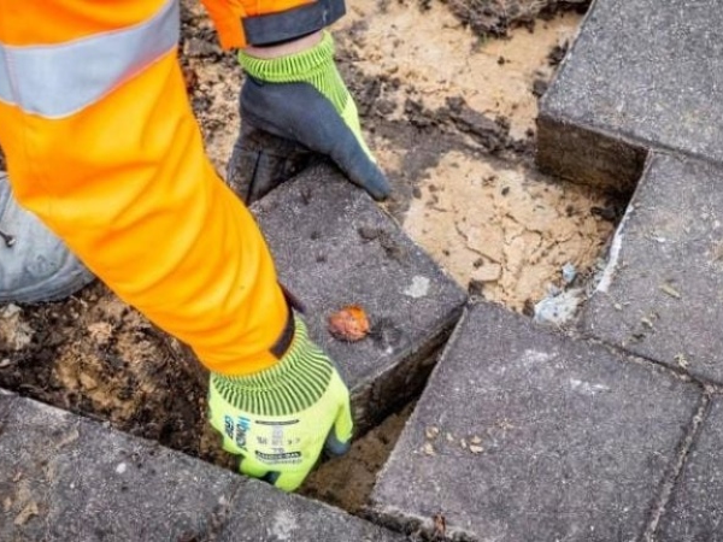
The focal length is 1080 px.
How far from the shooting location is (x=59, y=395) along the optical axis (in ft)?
8.37

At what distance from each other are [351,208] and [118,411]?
2.43ft

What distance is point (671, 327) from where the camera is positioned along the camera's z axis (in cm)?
238

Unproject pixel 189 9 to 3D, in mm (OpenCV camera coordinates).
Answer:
(-528, -806, 3311)

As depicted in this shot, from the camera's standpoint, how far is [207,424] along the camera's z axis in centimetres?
254

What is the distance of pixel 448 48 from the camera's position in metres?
3.16

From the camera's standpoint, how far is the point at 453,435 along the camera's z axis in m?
2.25

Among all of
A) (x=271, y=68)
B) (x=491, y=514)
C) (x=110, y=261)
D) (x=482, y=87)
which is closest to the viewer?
(x=110, y=261)

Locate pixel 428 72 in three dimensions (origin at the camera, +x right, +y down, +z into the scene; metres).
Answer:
(0.19, -0.57, 3.12)

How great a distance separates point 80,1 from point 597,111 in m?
1.59

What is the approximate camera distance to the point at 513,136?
118 inches

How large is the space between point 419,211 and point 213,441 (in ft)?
2.73

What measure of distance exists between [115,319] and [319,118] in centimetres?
72

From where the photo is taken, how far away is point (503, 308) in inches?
95.1

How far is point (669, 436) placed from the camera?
2.23 meters

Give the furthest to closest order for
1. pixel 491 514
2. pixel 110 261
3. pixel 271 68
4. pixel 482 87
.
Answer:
pixel 482 87, pixel 271 68, pixel 491 514, pixel 110 261

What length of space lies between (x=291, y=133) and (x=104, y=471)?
0.96 m

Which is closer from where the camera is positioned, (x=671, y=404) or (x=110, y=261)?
(x=110, y=261)

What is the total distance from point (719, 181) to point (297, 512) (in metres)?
1.27

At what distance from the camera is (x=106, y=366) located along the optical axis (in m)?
2.60

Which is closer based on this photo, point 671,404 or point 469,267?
point 671,404

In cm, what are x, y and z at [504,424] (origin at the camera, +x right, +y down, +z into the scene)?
(30, 32, 226)

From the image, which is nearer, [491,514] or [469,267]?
[491,514]
